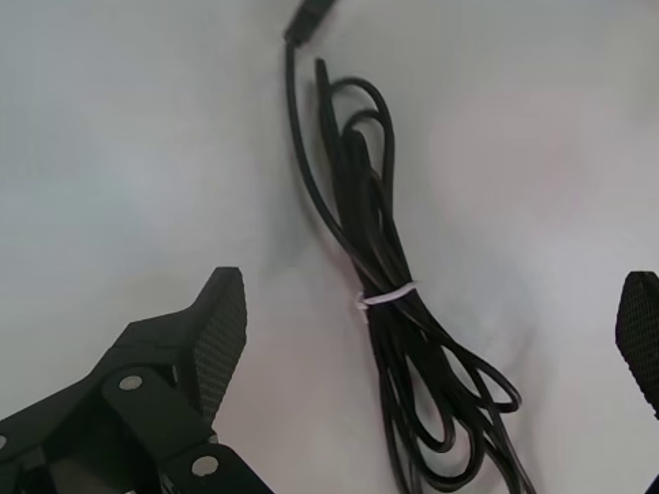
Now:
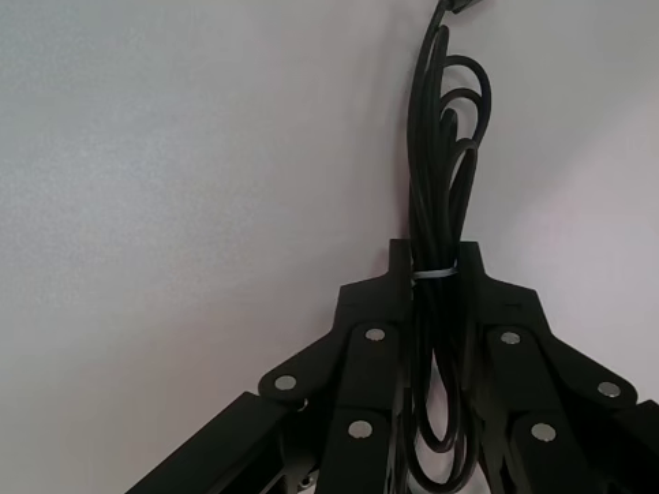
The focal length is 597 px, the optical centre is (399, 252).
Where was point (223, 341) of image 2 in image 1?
hidden
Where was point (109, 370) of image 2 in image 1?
hidden
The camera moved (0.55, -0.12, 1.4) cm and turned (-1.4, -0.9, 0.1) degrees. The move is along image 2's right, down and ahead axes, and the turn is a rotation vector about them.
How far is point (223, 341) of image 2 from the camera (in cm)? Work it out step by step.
Same point in image 1: hidden, so can't triangulate
Estimated depth ≈ 16.7 cm
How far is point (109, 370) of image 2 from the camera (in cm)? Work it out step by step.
Same point in image 1: hidden, so can't triangulate
Estimated depth ≈ 15.9 cm
